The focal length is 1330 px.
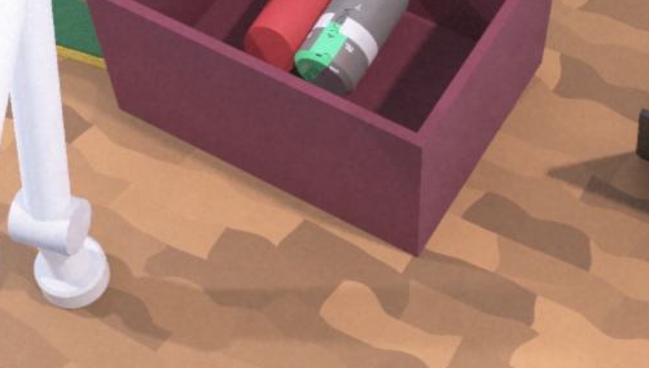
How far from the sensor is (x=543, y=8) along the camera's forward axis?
4.745 ft

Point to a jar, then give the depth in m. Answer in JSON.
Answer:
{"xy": [355, 26], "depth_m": 1.444}

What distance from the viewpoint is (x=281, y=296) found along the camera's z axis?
142.0 centimetres

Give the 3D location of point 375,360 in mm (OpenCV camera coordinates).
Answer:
(52, 184, 1377)

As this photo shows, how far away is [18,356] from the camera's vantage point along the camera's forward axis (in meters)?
1.40

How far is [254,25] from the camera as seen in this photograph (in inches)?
58.05

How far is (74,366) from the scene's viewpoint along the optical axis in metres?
1.39

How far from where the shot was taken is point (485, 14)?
5.029 ft

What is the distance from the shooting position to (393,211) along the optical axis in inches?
54.48

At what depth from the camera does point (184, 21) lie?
158.1cm

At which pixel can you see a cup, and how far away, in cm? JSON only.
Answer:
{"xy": [289, 17], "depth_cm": 147.2}
